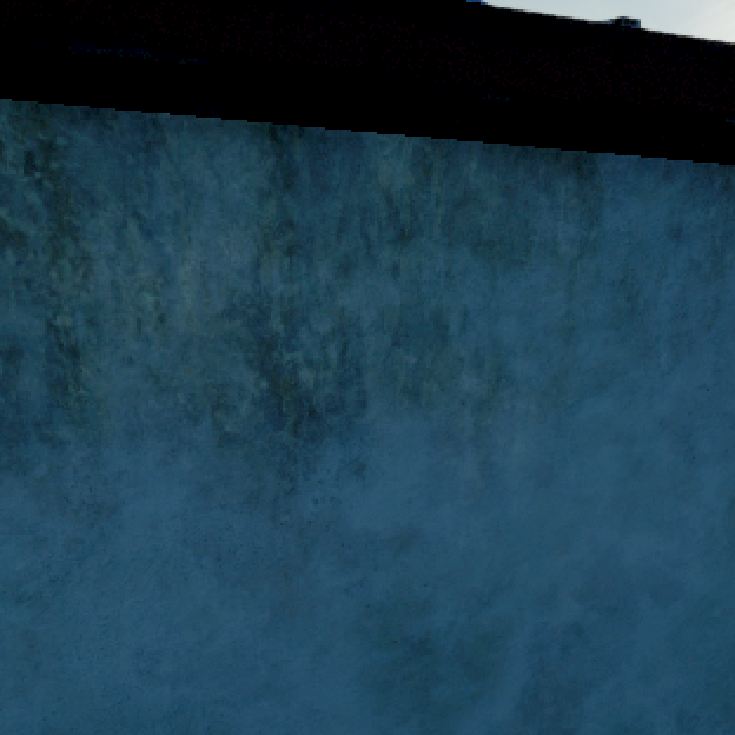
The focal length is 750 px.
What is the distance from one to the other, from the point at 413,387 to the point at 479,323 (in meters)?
0.24

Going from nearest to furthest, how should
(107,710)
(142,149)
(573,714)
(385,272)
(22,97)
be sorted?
(22,97)
(142,149)
(385,272)
(107,710)
(573,714)

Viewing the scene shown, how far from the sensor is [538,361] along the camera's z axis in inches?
83.2

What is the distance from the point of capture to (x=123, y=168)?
180 cm

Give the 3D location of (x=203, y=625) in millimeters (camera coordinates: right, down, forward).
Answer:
(-458, 723, 2106)

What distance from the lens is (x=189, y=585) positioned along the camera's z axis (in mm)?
2067

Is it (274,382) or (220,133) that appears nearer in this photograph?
(220,133)

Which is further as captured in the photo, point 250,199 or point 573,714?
point 573,714

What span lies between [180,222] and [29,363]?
46 cm

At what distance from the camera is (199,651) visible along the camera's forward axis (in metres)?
2.12

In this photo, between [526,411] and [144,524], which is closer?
[144,524]

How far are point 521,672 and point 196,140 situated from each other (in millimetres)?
1826

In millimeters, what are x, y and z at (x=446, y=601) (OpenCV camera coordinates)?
(241, 725, 2255)

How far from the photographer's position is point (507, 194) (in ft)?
6.50

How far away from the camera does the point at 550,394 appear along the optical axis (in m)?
2.15

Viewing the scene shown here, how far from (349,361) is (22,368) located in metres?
0.74

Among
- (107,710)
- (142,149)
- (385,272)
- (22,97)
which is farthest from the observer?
(107,710)

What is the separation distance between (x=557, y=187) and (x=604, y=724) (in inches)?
74.6

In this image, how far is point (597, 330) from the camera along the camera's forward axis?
2127 millimetres

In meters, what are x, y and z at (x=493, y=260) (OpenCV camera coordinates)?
(0.33, -0.27, 2.02)

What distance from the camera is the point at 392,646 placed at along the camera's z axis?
2.25 m

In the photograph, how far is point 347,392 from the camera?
6.64 ft

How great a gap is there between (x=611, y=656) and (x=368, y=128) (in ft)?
6.10
